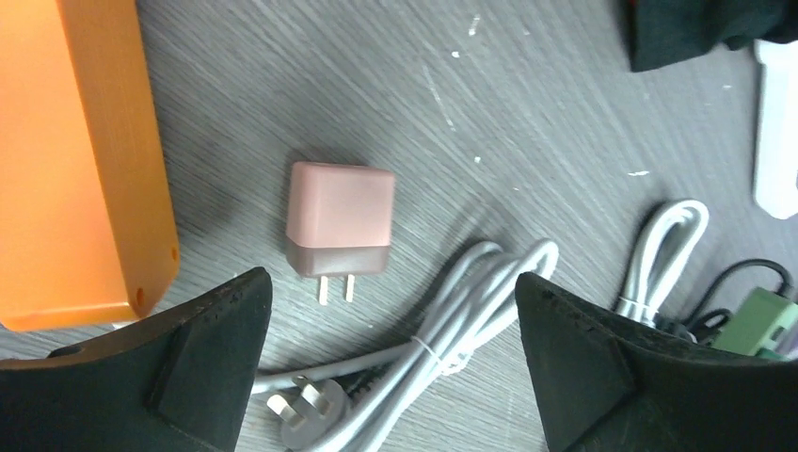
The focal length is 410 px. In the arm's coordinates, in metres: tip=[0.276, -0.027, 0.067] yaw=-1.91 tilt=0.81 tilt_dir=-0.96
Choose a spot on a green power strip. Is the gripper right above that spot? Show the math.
Green power strip: at (766, 315)
Going straight down, the gripper lands at: (362, 259)
Gap right in the image ≈ 0.384 m
Gap up in the image ≈ -0.112 m
Image right, in the arm's axes = (cos(yaw), sin(yaw)) = (cos(-1.91), sin(-1.91)) = (-0.333, -0.943)
Image up, in the arm's axes = (-sin(yaw), cos(yaw)) = (0.943, -0.333)
Move = gap right × image right + gap up × image up = 0.384 × (-0.333, -0.943) + (-0.112) × (0.943, -0.333) = (-0.233, -0.325) m
Target = tip + move = (0.276, -0.027) + (-0.233, -0.325) = (0.043, -0.352) m
Length of the move = √((-0.233)² + (-0.325)²) = 0.400 m
Lined up (within 0.02 m)? 0.400 ≥ 0.02, so no
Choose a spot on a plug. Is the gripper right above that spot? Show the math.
Plug: at (320, 407)
Going straight down, the gripper lands at: (362, 259)
Gap right in the image ≈ -0.018 m
Gap up in the image ≈ -0.071 m
Image right, in the arm's axes = (cos(yaw), sin(yaw)) = (cos(-1.91), sin(-1.91)) = (-0.333, -0.943)
Image up, in the arm's axes = (-sin(yaw), cos(yaw)) = (0.943, -0.333)
Move = gap right × image right + gap up × image up = -0.018 × (-0.333, -0.943) + (-0.071) × (0.943, -0.333) = (-0.061, 0.041) m
Target = tip + move = (0.276, -0.027) + (-0.061, 0.041) = (0.215, 0.014) m
Length of the move = √((-0.061)² + 0.041²) = 0.073 m
Lined up (within 0.02 m)? 0.073 ≥ 0.02, so no
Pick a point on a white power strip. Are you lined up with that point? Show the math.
White power strip: at (776, 56)
Going straight down, the gripper lands at: (362, 259)
Gap right in the image ≈ 0.374 m
Gap up in the image ≈ 0.109 m
Image right, in the arm's axes = (cos(yaw), sin(yaw)) = (cos(-1.91), sin(-1.91)) = (-0.333, -0.943)
Image up, in the arm's axes = (-sin(yaw), cos(yaw)) = (0.943, -0.333)
Move = gap right × image right + gap up × image up = 0.374 × (-0.333, -0.943) + 0.109 × (0.943, -0.333) = (-0.022, -0.389) m
Target = tip + move = (0.276, -0.027) + (-0.022, -0.389) = (0.254, -0.416) m
Length of the move = √((-0.022)² + (-0.389)²) = 0.390 m
Lined up (within 0.02 m)? 0.390 ≥ 0.02, so no
